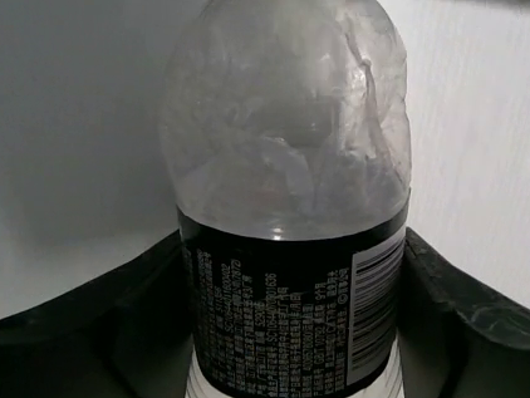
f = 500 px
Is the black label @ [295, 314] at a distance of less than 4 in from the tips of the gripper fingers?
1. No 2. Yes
2
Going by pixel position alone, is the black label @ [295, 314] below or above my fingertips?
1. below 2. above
1
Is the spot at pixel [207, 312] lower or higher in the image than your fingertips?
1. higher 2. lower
2
